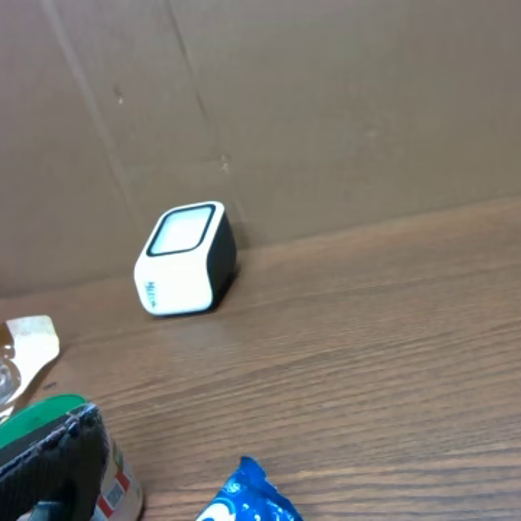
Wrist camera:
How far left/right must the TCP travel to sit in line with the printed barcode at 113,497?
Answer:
Approximately 13.1 cm left.
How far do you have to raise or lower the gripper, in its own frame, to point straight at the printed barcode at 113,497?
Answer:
Should be 17.5 cm down.
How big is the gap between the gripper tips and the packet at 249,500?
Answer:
About 19.0 cm from the packet at 249,500.
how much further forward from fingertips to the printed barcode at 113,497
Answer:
12.2 cm more.
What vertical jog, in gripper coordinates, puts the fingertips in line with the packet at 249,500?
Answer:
The gripper should go 15.3 cm down.
